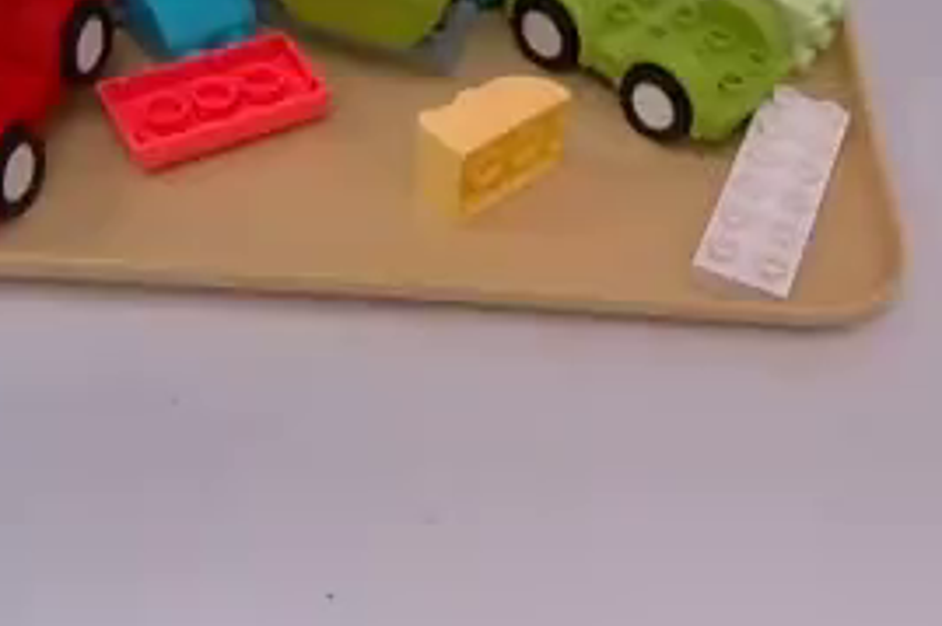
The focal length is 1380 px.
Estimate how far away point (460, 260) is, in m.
0.426
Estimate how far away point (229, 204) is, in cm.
42.1
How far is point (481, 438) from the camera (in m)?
0.392
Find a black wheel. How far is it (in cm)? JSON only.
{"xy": [544, 29], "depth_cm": 47.4}
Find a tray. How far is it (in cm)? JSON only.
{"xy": [309, 211], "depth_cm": 42.6}
